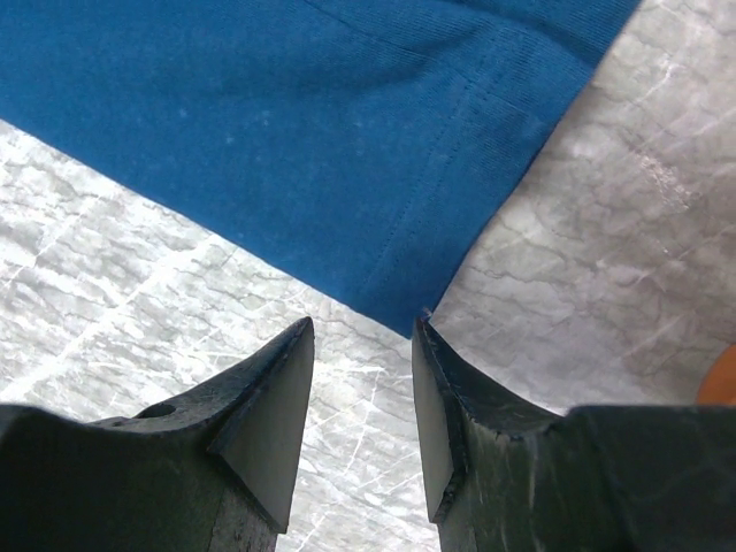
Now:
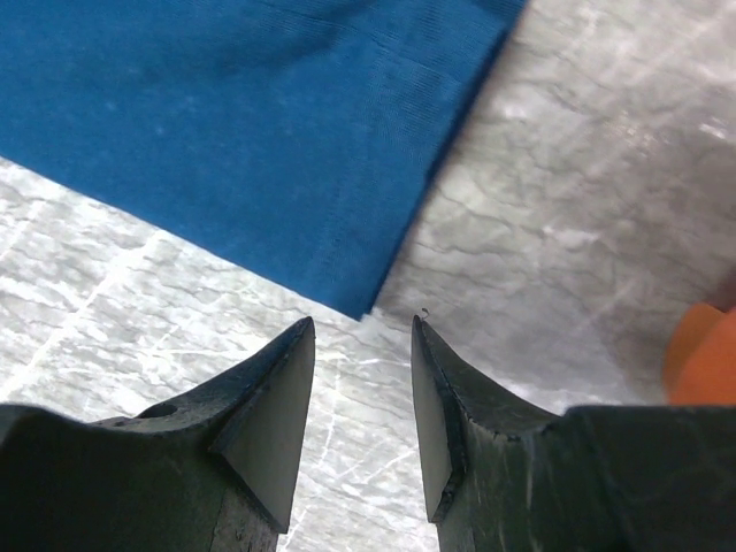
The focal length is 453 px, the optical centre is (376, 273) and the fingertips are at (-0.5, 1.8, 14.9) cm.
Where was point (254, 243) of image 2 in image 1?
[313, 256]
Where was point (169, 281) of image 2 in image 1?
[215, 285]
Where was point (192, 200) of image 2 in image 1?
[255, 210]
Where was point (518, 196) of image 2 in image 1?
[575, 229]
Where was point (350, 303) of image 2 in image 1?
[402, 321]
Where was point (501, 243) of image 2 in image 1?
[554, 273]
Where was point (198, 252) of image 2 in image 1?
[249, 259]
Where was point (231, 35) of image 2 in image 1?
[321, 58]
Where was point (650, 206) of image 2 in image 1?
[702, 249]
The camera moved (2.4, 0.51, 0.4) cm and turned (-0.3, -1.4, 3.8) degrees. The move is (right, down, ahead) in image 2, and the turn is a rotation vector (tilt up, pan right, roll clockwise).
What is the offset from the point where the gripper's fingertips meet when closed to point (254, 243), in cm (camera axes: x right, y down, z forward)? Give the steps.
Same point in image 1: (313, 256)
Lens distortion: small
Corrected for the turn = (313, 256) rotated by (0.3, 1.4, -3.8) degrees = (323, 258)
Parallax in x = 323 - 254 = 69 px
Pixels from centre = 323 - 376 = -53 px
Depth = (focal length · move right - pixels from centre · move ahead) / parallax = (453 · 2.4 - (-53) · 0.4) / 69 = (1087.2 - (-21.2)) / 69 = 1108.4 / 69 = 16.1 cm
Right of the camera = (x - centre x) · depth / focal length = (254 - 376) · 16.1 / 453 = -4.3 cm
Down from the camera = (y - centre y) · depth / focal length = (243 - 273) · 16.1 / 453 = -1.1 cm
From the fingertips = (right, down, depth) - fingertips = (-4.3, -1.1, 16.1) - (-0.5, 1.8, 14.9) = (-3.8, -2.9, 1.2) cm
Is that point where the fingertips would close? no
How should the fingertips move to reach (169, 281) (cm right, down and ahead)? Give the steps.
Same point in image 1: (215, 285)
Lens distortion: small
Corrected for the turn = (215, 285) rotated by (0.3, 1.4, -3.8) degrees = (228, 293)
Parallax in x = 228 - 169 = 59 px
Pixels from centre = 228 - 376 = -148 px
Depth = (focal length · move right - pixels from centre · move ahead) / parallax = (453 · 2.4 - (-148) · 0.4) / 59 = (1087.2 - (-59.2)) / 59 = 1146.4 / 59 = 19.4 cm
Right of the camera = (x - centre x) · depth / focal length = (169 - 376) · 19.4 / 453 = -8.9 cm
Down from the camera = (y - centre y) · depth / focal length = (281 - 273) · 19.4 / 453 = 0.3 cm
From the fingertips = (right, down, depth) - fingertips = (-8.9, 0.3, 19.4) - (-0.5, 1.8, 14.9) = (-8.4, -1.5, 4.5) cm
Is that point where the fingertips would close? no
